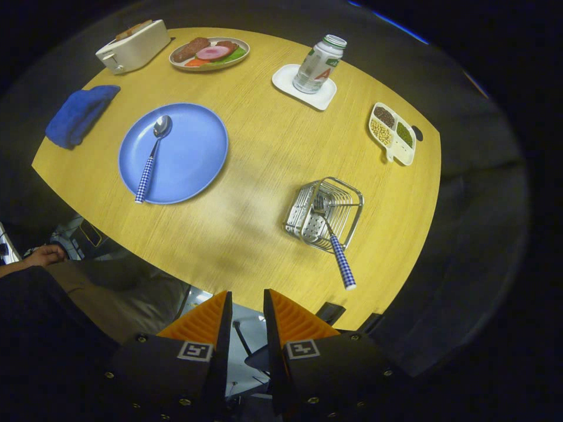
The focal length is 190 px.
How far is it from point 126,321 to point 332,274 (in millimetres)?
417

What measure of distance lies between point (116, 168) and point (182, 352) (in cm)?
39.0

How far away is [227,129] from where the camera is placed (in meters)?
0.316

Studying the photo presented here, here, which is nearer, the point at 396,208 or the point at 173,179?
the point at 173,179

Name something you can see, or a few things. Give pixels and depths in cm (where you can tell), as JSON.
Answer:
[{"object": "blue plate", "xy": [189, 155], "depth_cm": 29.4}, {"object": "white coaster", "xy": [321, 102], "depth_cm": 35.3}, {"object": "divided dish", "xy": [393, 133], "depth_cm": 38.4}, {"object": "wire cutlery holder", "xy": [312, 227]}, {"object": "yellow wooden table", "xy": [244, 176], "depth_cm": 32.3}, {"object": "bottle", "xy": [319, 64]}]

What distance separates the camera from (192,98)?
0.299m

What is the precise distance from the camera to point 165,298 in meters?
0.377

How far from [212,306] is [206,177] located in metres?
0.241

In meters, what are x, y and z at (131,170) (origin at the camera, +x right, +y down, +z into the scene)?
(-0.264, -0.088, 0.260)

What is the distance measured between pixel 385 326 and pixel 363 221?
389mm

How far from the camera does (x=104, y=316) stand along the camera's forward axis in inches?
6.43

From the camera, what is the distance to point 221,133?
0.297 m

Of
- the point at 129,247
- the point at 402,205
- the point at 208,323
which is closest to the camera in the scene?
the point at 208,323

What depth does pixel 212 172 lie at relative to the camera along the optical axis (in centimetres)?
28.7

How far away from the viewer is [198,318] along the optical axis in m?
0.088

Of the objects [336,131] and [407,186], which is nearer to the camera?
[336,131]

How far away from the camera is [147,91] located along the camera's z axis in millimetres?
272

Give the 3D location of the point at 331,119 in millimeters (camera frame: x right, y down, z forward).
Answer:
(115, -223, 363)
